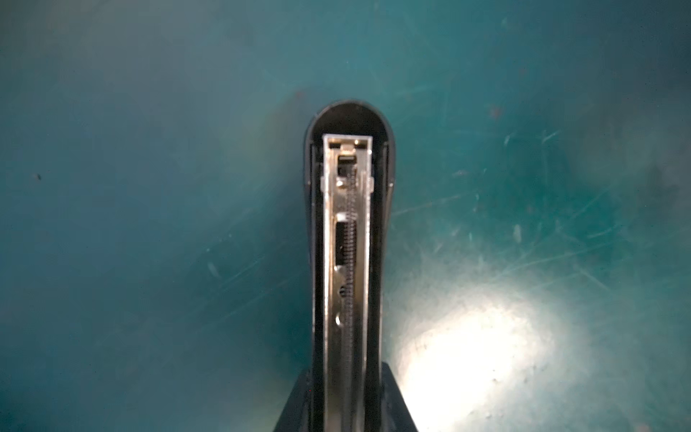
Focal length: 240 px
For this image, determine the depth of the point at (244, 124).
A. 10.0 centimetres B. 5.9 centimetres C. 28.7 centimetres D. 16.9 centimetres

A

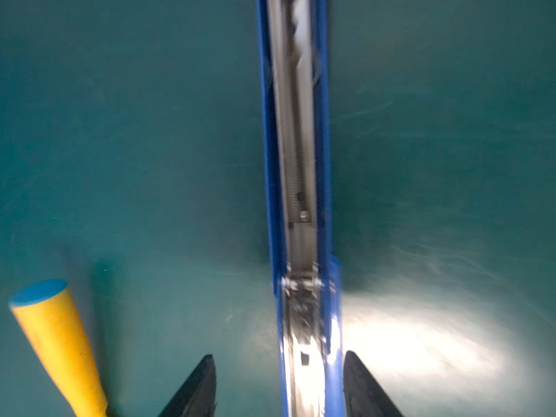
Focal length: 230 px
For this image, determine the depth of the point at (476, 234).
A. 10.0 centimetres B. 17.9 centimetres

A

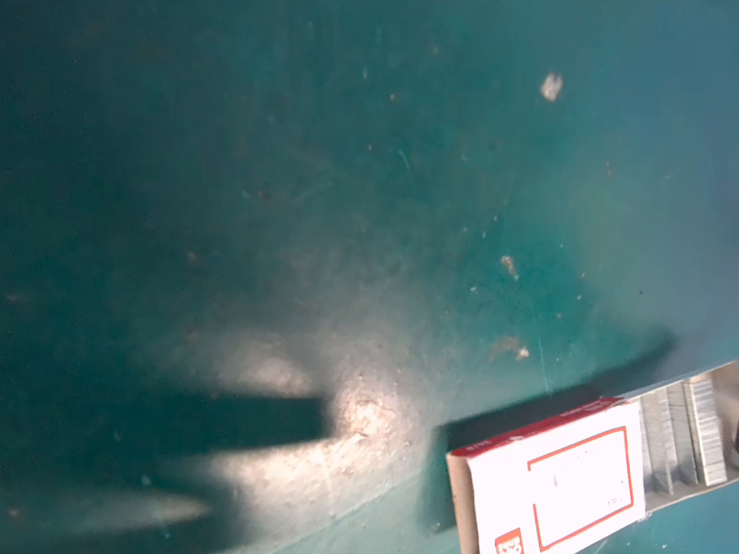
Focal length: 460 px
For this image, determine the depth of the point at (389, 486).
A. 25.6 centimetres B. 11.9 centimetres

B

